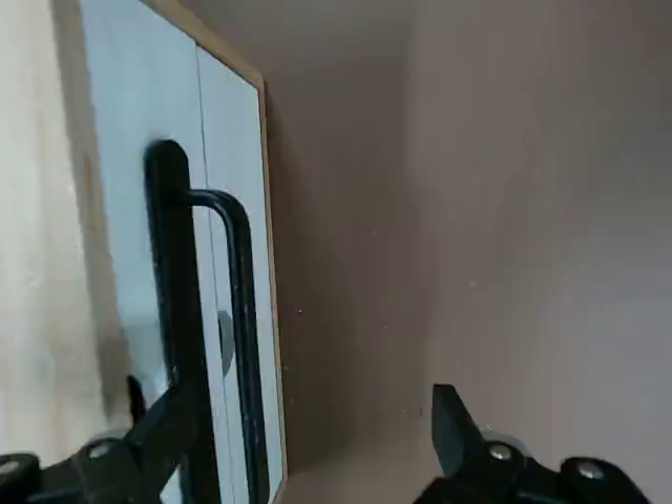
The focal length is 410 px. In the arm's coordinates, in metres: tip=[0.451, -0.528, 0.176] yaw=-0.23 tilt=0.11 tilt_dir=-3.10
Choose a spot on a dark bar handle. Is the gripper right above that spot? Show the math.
Dark bar handle: pixel (173, 305)
Spot straight below the gripper: (353, 287)
Offset right in the image ≈ -0.056 m
Offset up in the image ≈ 0.031 m, ignoring height (the point only appears below the landing spot because of the viewpoint)
Image right, in the arm's axes = (cos(yaw), sin(yaw)) = (cos(-0.23), sin(-0.23)) = (0.974, -0.228)
Image up, in the arm's axes = (-sin(yaw), cos(yaw)) = (0.228, 0.974)
Move = offset right * image right + offset up * image up = -0.056 * (0.974, -0.228) + 0.031 * (0.228, 0.974) = (-0.047, 0.043) m
Goal = tip + move = (0.451, -0.528) + (-0.047, 0.043) = (0.404, -0.485) m
Length of the move = sqrt((-0.047)^2 + 0.043^2) = 0.064 m
Lined up (within 0.02 m)? 0.064 >= 0.02, so no
